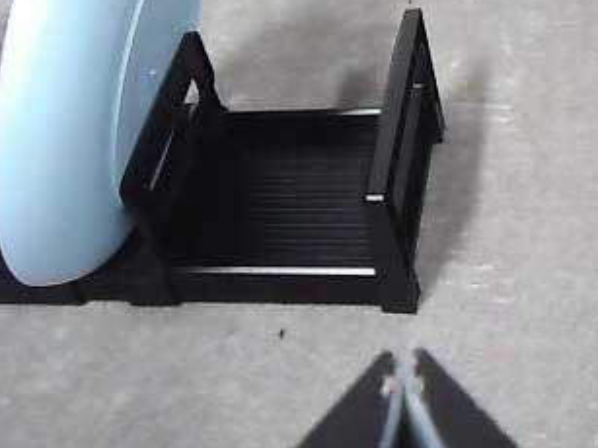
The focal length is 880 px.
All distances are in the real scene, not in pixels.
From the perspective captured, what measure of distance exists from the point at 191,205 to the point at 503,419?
192 millimetres

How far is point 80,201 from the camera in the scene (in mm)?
343

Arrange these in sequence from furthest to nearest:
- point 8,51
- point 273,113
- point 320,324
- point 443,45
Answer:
point 443,45, point 273,113, point 320,324, point 8,51

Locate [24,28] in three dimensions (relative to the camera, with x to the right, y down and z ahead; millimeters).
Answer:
(-86, -62, 291)

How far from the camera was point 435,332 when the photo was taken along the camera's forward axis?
0.378 metres

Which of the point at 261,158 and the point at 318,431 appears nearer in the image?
the point at 318,431

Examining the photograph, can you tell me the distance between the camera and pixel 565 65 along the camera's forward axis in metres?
0.458

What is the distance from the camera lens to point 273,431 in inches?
14.51

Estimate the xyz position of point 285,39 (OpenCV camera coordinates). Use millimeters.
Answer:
(-8, -112, 534)

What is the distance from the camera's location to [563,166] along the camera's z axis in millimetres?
415

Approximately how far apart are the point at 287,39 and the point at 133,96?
19.2cm

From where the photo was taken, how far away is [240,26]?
0.553 meters

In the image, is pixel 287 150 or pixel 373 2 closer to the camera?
pixel 287 150

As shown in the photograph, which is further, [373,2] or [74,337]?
[373,2]

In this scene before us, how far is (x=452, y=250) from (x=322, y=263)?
6.1cm

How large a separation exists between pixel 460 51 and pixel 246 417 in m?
0.239

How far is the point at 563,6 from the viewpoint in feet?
1.599

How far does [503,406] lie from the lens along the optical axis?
1.140ft

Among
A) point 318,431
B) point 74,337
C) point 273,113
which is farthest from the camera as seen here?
point 273,113

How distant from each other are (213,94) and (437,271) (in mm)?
153

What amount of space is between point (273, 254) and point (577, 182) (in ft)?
0.489

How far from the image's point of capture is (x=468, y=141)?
0.442 metres

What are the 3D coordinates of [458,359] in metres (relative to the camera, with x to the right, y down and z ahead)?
(0.067, 0.057, 0.367)
